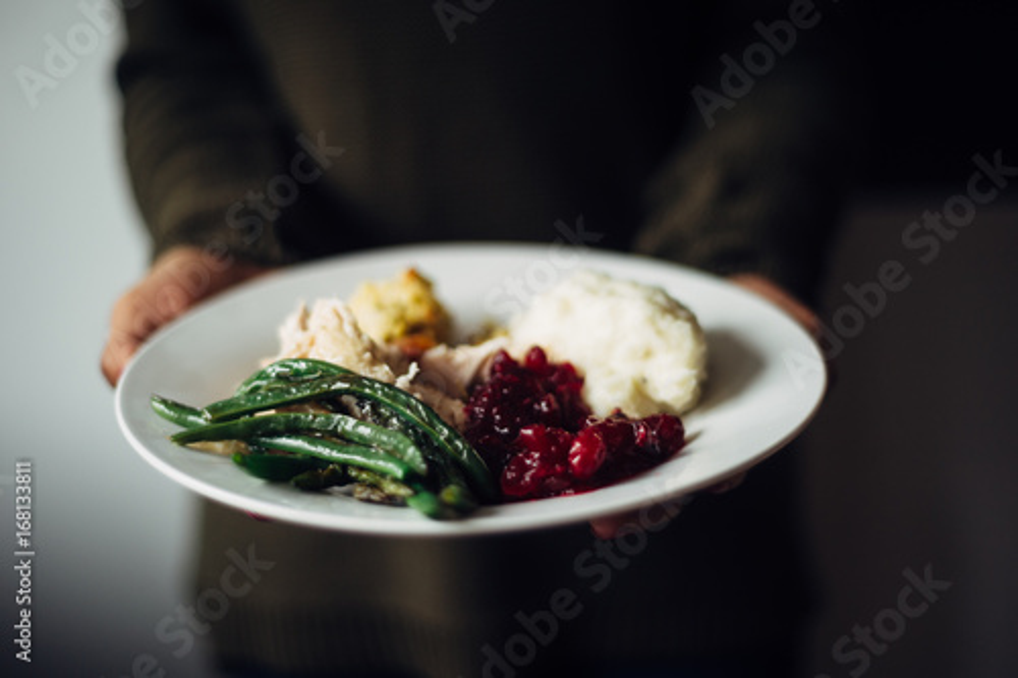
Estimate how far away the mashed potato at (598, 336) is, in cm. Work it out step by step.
Opposite edges: (507, 346), (707, 346)
Physical size ~ 7.2 cm
Size in pixels = 707 - 507 = 200 px
Focal length ~ 1800 px
Distance from the camera = focal length * physical size / size in pixels = 1800 * 7.2 / 200 = 64.8 cm
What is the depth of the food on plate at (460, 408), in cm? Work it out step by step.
Opposite edges: (150, 398), (691, 408)
Physical size ~ 18.5 cm
Size in pixels = sqrt((691 - 150)**2 + (408 - 398)**2) = 541 px
Distance from the camera = focal length * physical size / size in pixels = 1800 * 18.5 / 541 = 61.6 cm
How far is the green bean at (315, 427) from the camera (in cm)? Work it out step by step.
Opposite edges: (175, 434), (427, 472)
Physical size ~ 8.4 cm
Size in pixels = sqrt((427 - 175)**2 + (472 - 434)**2) = 255 px
Distance from the camera = focal length * physical size / size in pixels = 1800 * 8.4 / 255 = 59.3 cm
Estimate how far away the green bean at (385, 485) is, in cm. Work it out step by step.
Opposite edges: (348, 475), (414, 490)
Physical size ~ 2.2 cm
Size in pixels = sqrt((414 - 348)**2 + (490 - 475)**2) = 68 px
Distance from the camera = focal length * physical size / size in pixels = 1800 * 2.2 / 68 = 58.2 cm
